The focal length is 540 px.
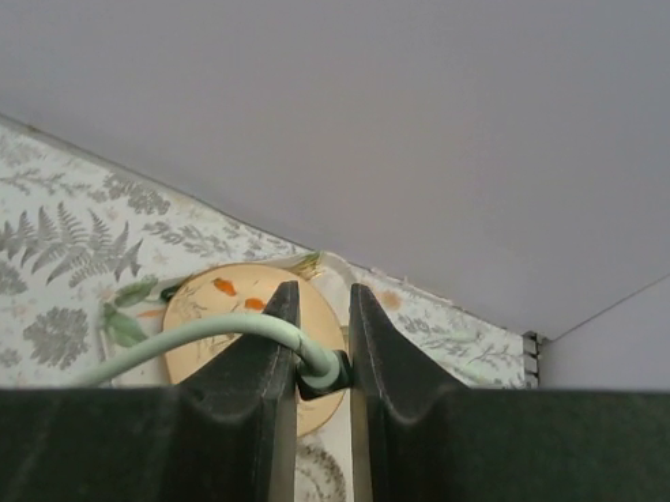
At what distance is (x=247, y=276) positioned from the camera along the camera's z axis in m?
0.609

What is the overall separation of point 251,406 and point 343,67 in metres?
0.482

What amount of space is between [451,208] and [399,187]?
6.7cm

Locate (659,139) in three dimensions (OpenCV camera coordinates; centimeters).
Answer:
(31.2, -10.7, 50.6)

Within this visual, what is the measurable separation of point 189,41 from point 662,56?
0.429 m

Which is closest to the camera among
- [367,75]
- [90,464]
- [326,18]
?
[90,464]

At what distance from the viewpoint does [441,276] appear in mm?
725

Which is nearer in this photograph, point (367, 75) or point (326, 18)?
point (326, 18)

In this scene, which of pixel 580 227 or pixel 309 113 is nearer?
pixel 309 113

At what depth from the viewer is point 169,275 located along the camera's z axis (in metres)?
0.592

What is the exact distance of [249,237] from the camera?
66.9cm

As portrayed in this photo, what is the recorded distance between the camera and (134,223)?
611 millimetres

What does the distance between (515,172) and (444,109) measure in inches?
4.34

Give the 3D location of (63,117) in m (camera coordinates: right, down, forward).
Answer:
(-0.320, -0.157, 0.618)

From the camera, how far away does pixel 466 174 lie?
583 mm

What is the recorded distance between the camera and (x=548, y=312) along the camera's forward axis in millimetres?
744

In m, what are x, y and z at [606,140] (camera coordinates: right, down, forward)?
(0.267, -0.108, 0.518)

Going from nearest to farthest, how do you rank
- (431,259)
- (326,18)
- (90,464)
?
(90,464) → (326,18) → (431,259)

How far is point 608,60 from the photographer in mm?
456

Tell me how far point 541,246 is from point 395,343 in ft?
1.972

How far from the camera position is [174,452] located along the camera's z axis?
0.128 ft

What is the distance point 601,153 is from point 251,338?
1.725ft

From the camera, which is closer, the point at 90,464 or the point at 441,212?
the point at 90,464
